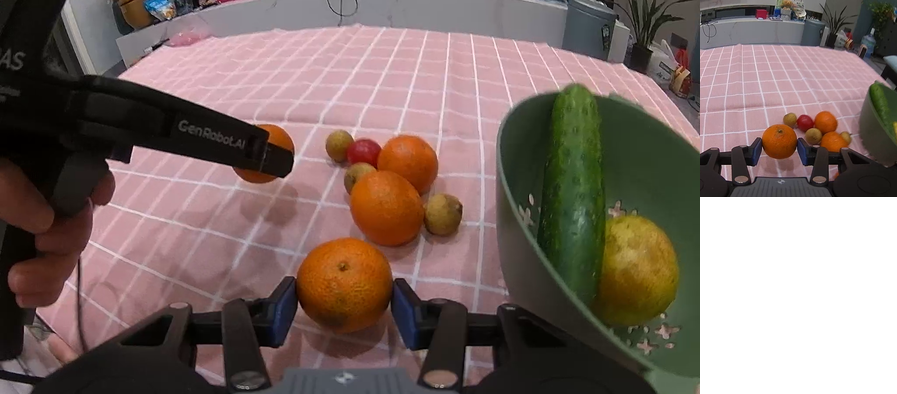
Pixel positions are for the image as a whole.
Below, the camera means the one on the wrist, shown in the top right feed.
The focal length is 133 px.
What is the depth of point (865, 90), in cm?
35.8
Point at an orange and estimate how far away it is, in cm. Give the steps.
Location: (779, 141)
Endpoints: (778, 124), (781, 159)
Size in pixels = √((781 - 778)² + (159 - 124)²) = 35 px
Real size ≈ 3.9 cm
Depth = focal length × real size / size in pixels = 133 × 3.9 / 35 = 14.8 cm
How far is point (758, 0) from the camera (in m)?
1.236
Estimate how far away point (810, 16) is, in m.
1.542
